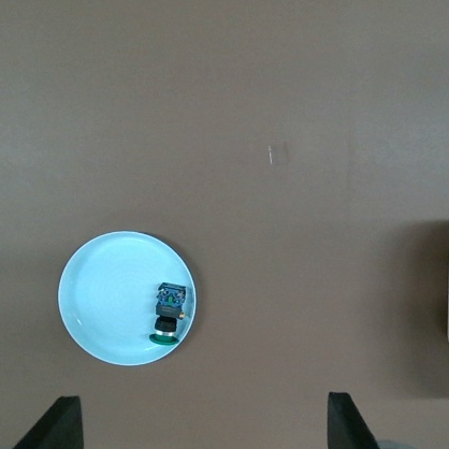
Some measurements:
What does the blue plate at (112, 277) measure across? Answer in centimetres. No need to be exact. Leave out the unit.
18
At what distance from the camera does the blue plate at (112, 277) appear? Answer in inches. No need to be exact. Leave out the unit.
22
